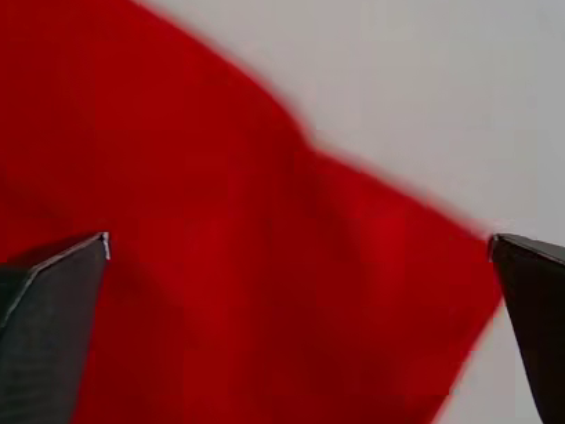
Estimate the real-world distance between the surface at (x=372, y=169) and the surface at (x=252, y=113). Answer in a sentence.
Between the surface at (x=372, y=169) and the surface at (x=252, y=113), the distance is 4.1 cm.
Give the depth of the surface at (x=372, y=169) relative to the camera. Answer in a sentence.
The depth of the surface at (x=372, y=169) is 16.9 cm.
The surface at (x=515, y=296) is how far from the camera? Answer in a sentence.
In camera coordinates, the surface at (x=515, y=296) has a depth of 9.4 cm.
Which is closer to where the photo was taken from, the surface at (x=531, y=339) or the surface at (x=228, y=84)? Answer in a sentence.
In the depth comparison of the surface at (x=531, y=339) and the surface at (x=228, y=84), the closer one is the surface at (x=531, y=339).
